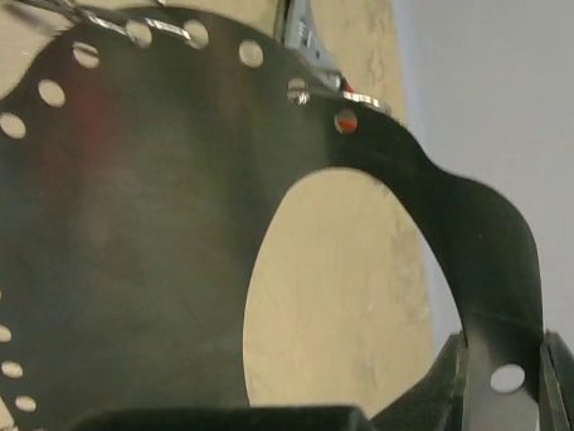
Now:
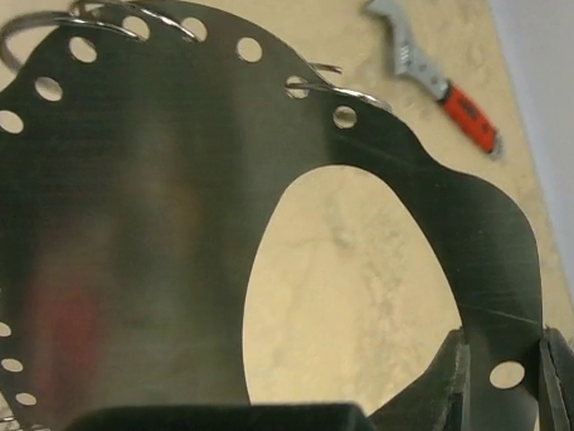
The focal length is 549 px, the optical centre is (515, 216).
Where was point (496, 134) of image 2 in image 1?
hidden
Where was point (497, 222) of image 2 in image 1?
moved
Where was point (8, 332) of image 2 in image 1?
on the gripper
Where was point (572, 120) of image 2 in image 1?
[465, 160]
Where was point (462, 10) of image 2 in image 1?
[369, 17]
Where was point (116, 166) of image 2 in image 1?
moved
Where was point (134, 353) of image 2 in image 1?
moved
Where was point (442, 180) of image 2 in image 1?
on the gripper
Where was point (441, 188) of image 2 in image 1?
on the gripper
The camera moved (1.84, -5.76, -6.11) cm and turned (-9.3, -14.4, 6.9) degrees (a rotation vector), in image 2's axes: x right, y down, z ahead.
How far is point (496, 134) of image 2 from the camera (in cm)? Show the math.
In image 1: hidden, so can't triangulate
Depth by eye ≈ 65.8 cm
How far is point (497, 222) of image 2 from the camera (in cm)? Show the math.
In image 1: it moved, so can't triangulate
Depth by eye ≈ 11.4 cm
